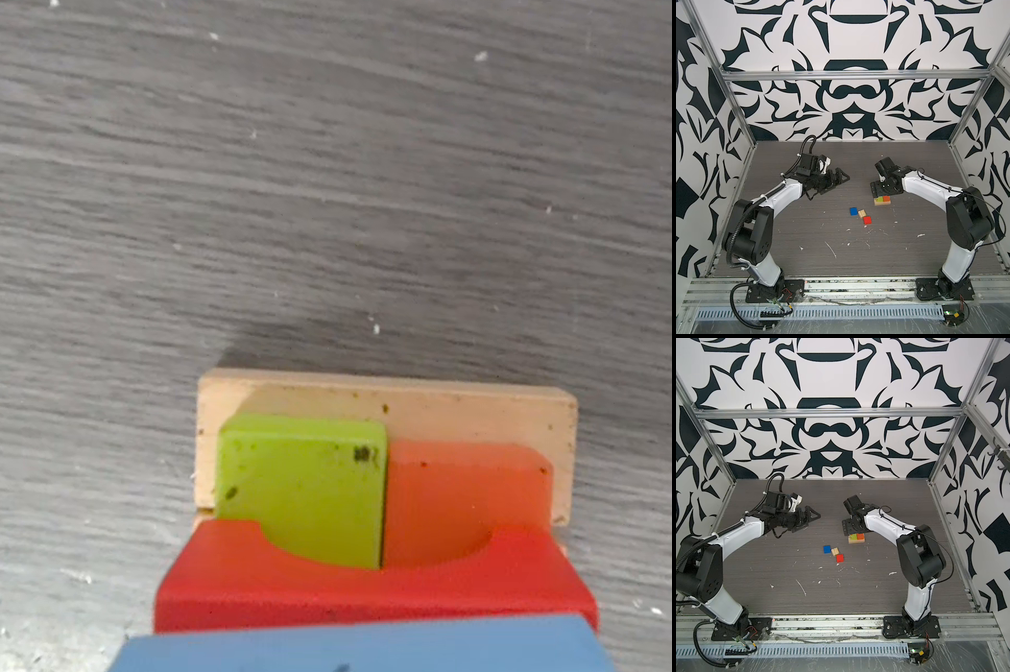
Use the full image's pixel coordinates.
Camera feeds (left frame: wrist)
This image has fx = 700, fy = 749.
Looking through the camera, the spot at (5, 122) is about 0.149 m away.
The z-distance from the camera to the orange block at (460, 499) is 0.123 m.
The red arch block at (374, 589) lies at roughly 0.101 m from the camera.
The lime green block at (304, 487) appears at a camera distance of 0.124 m.
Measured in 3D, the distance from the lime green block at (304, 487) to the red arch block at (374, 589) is 0.028 m.
